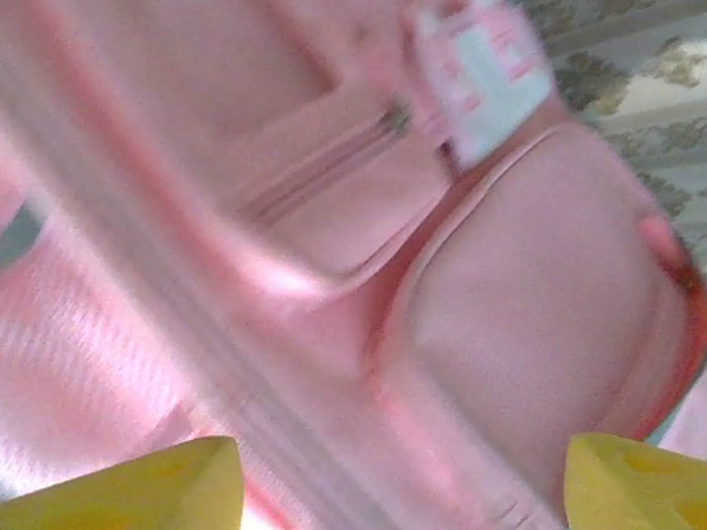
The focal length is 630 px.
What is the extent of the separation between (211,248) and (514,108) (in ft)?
0.593

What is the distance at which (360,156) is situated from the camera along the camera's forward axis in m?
0.228

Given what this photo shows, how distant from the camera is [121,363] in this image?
0.180 metres

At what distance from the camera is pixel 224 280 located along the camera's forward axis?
0.193 metres

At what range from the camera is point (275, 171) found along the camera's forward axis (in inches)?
8.02

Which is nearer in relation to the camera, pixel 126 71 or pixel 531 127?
pixel 126 71

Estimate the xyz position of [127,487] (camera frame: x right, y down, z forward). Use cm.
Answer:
(-2.7, 2.7, 7.8)

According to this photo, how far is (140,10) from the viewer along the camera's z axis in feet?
0.629

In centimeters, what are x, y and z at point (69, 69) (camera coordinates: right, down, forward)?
(-7.8, -5.4, 17.5)

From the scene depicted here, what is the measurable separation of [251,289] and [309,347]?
0.089ft

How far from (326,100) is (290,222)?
5.5cm

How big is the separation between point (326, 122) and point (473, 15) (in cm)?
12.6

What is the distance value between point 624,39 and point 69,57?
43.0 centimetres

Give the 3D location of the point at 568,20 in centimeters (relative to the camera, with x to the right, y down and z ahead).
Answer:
(17.2, -19.7, 48.2)

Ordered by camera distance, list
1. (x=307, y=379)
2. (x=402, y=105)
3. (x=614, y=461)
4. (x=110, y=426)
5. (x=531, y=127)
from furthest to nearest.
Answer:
(x=531, y=127), (x=402, y=105), (x=307, y=379), (x=110, y=426), (x=614, y=461)

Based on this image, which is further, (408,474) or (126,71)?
(408,474)

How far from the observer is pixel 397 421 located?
0.697 ft

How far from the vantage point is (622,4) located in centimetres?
44.6

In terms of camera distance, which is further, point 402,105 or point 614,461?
point 402,105

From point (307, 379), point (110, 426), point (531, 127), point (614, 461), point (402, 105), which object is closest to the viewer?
point (614, 461)

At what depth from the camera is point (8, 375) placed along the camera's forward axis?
0.541ft

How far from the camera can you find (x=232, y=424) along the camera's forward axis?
0.624ft

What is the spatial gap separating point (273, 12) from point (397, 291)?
0.372 ft
